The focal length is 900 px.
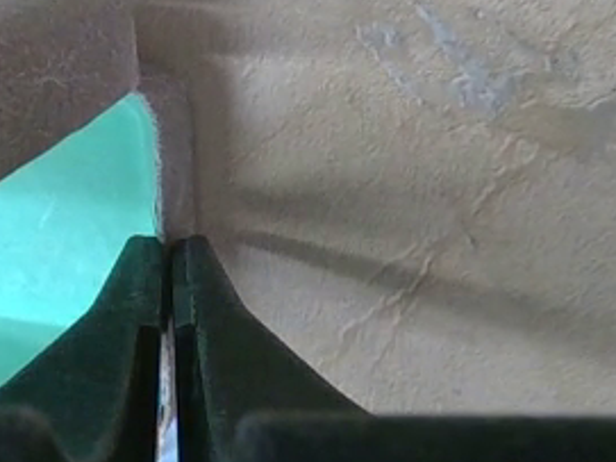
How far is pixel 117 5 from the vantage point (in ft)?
0.420

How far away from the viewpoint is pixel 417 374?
16.1 centimetres

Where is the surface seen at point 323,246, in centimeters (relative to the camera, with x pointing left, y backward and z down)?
(-0.2, -15.5, 0.3)

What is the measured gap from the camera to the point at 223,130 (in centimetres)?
15.0

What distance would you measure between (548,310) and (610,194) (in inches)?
0.86

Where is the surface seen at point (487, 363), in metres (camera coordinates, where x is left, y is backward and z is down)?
(-0.029, -0.157, 0.022)

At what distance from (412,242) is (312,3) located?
4.2cm

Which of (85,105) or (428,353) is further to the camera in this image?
(428,353)

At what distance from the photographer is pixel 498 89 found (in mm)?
137

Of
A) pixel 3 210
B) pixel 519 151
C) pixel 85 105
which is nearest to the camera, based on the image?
pixel 85 105

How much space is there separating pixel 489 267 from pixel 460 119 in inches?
0.99

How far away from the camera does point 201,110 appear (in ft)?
0.491

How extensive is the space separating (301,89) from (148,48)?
0.027 meters

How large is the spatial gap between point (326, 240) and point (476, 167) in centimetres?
2.8

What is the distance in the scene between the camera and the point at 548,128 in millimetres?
137

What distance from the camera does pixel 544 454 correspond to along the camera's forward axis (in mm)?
36

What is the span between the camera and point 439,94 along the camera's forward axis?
13.9 cm

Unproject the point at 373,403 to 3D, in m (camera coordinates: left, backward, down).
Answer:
(-0.011, -0.166, 0.031)

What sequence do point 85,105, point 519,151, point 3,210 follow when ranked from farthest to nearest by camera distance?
1. point 3,210
2. point 519,151
3. point 85,105

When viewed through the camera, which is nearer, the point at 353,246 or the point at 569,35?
the point at 569,35

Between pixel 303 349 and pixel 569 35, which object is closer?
pixel 569 35

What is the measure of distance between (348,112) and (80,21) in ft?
0.156

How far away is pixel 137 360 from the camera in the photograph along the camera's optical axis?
0.094 meters
